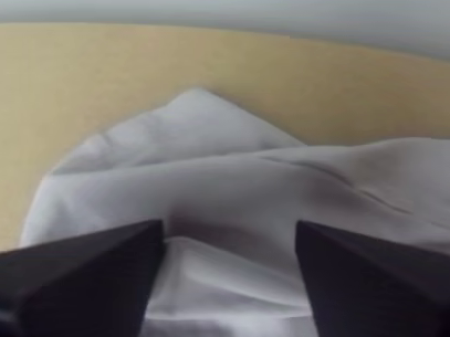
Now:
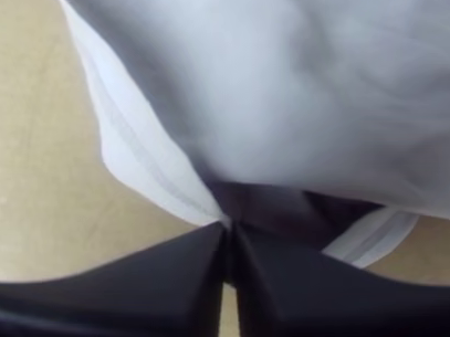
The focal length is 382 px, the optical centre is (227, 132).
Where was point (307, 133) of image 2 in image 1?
out of view
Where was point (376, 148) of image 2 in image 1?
out of view
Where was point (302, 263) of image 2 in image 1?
on the gripper
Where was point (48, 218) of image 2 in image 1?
out of view
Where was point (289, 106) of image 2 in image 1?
out of view
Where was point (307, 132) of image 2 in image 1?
out of view
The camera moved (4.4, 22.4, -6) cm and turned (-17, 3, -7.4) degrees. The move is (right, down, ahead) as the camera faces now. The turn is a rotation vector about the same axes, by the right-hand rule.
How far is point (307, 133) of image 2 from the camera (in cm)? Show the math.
Match in image 1: out of view, so can't triangulate
Estimated depth ≈ 15.3 cm
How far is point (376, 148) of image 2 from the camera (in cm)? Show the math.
Match in image 1: out of view, so can't triangulate
Estimated depth ≈ 16.0 cm
